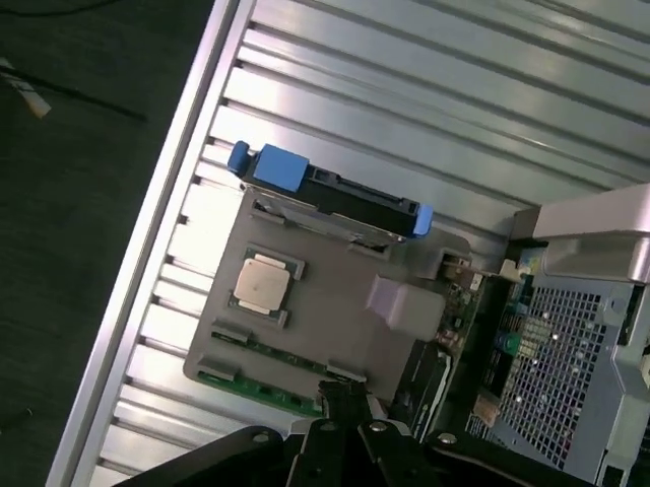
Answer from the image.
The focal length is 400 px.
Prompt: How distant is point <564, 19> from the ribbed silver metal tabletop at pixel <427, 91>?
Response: Approximately 6.1 inches.

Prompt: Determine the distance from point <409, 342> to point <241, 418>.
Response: It's about 6.8 inches.

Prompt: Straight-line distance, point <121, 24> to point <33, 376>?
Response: approx 44.1 inches

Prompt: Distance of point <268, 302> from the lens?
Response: About 14.0 inches.

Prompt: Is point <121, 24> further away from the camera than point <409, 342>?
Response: yes

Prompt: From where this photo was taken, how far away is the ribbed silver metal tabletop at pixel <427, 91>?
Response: The depth is 15.3 inches.

